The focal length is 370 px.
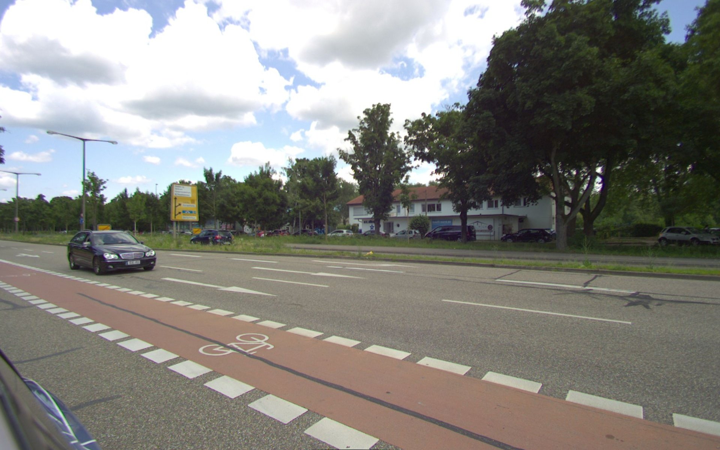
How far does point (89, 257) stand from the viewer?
12462 mm

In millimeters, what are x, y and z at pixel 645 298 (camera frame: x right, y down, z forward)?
(5665, 1406, 7267)

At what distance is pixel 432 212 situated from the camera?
60.5 metres

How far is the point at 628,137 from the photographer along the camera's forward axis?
1898 cm

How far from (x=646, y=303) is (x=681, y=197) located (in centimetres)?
5102

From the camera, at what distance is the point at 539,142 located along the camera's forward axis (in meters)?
20.9

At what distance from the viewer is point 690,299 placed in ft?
22.9

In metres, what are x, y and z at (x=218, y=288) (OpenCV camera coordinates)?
(-3.33, 1.55, 9.18)

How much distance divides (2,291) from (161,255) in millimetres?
12004

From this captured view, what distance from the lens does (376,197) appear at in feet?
137

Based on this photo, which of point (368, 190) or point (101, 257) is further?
point (368, 190)

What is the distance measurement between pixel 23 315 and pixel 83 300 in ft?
4.56

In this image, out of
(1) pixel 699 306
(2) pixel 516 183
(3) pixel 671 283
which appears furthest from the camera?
(2) pixel 516 183

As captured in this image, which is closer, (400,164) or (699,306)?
(699,306)

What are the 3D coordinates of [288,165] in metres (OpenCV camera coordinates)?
(-11.60, -10.08, 66.17)

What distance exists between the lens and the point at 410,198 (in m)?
28.9

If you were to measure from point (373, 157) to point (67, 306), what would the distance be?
35397 millimetres

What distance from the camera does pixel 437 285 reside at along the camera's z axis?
29.4 ft

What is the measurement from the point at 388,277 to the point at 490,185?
17082 millimetres

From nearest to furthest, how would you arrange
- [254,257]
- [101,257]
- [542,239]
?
[101,257]
[254,257]
[542,239]

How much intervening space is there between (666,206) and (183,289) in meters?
56.3

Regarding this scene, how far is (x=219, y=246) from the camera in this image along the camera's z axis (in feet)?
74.9

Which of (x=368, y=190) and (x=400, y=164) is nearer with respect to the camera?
(x=400, y=164)
